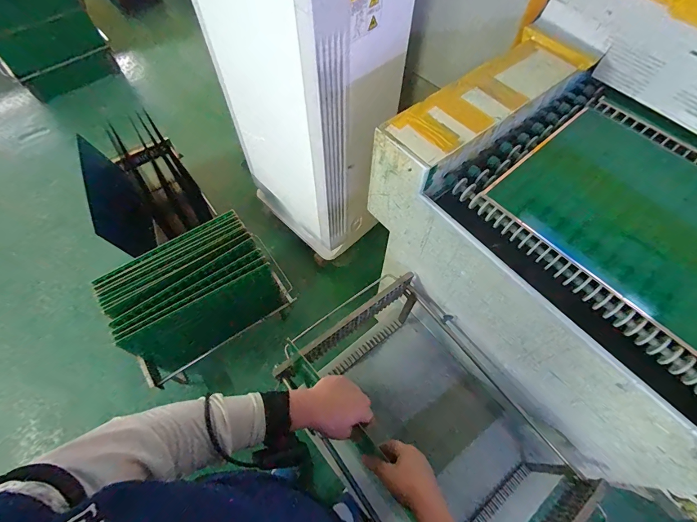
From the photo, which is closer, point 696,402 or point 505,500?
point 696,402

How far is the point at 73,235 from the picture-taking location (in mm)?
1825

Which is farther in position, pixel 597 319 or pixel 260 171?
pixel 260 171

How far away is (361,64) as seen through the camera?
3.066 ft

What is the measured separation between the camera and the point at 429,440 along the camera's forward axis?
3.158 ft

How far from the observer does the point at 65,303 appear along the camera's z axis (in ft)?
5.48

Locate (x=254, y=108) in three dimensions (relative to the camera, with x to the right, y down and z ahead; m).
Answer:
(-0.408, -0.662, 1.503)

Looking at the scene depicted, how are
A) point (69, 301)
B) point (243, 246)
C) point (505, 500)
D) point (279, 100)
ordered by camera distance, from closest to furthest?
point (505, 500)
point (243, 246)
point (279, 100)
point (69, 301)

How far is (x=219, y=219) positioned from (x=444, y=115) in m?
0.97

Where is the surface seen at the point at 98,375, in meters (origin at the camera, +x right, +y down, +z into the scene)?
(-1.167, 0.535, 1.615)

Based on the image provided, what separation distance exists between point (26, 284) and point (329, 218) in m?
1.59

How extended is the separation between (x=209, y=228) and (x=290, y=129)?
0.60m

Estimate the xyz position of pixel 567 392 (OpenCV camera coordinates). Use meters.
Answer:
(0.428, 0.257, 0.675)

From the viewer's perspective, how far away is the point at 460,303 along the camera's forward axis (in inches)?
32.29

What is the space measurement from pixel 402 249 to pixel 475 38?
696mm

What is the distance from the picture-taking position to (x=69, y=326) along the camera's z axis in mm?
1583

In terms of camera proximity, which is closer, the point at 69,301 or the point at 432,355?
the point at 432,355

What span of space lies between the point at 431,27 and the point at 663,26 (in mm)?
597

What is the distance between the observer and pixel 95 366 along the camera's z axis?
5.280 feet

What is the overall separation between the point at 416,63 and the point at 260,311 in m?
1.10

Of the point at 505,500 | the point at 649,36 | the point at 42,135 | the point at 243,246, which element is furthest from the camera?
the point at 42,135

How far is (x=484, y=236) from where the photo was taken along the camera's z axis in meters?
0.70

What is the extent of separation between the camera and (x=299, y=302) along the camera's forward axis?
1857 mm
